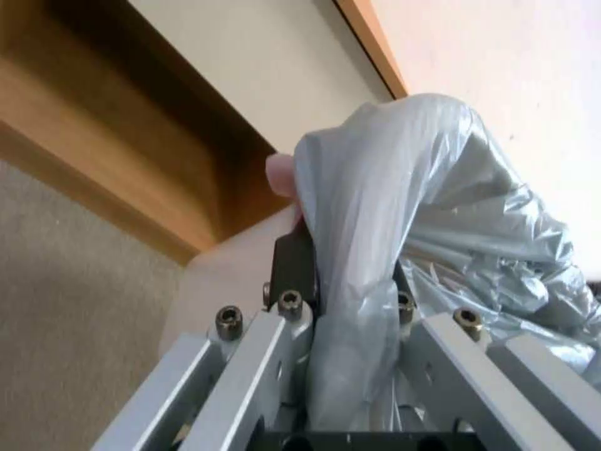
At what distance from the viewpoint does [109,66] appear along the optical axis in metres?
0.526

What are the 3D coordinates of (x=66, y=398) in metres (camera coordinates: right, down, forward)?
(-0.290, 0.161, 0.373)

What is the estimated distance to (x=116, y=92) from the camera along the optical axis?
518 mm

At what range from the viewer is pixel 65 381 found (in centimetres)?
37.8

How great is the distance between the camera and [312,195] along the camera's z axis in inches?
4.50

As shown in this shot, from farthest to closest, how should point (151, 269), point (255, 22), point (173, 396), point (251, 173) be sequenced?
1. point (251, 173)
2. point (151, 269)
3. point (255, 22)
4. point (173, 396)

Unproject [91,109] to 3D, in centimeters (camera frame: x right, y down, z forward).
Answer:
(-32.3, -13.3, 46.8)

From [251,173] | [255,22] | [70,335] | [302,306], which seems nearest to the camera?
[302,306]

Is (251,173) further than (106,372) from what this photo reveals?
Yes

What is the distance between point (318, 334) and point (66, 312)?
17.54 inches

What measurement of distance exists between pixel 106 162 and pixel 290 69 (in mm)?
303

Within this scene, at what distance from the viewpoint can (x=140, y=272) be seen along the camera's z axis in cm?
50.0

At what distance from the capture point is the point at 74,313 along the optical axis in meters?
0.409

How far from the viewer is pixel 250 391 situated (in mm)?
68

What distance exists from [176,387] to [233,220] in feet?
1.767

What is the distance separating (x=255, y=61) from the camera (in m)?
0.345

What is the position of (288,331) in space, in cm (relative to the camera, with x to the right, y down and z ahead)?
(-0.4, 2.3, 8.8)

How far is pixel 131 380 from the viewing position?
43.8cm

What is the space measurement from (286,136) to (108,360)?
34.0 centimetres

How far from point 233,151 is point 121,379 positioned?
41.9cm

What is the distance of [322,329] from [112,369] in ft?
1.455

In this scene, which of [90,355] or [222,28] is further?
[90,355]

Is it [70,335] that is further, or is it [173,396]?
[70,335]
